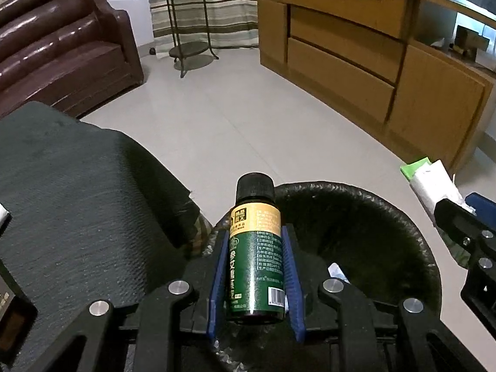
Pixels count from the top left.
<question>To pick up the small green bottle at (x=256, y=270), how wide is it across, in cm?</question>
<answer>Maybe 2.2 cm.</answer>
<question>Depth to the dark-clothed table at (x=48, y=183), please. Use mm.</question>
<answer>Roughly 179 mm.</answer>
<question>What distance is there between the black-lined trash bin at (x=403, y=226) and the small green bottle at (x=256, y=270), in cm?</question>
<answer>It comes to 22.2 cm.</answer>
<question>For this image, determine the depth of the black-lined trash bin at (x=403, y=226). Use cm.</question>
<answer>Estimated at 24.8 cm.</answer>
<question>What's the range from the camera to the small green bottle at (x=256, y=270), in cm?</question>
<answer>The camera is 9.2 cm from the small green bottle at (x=256, y=270).</answer>
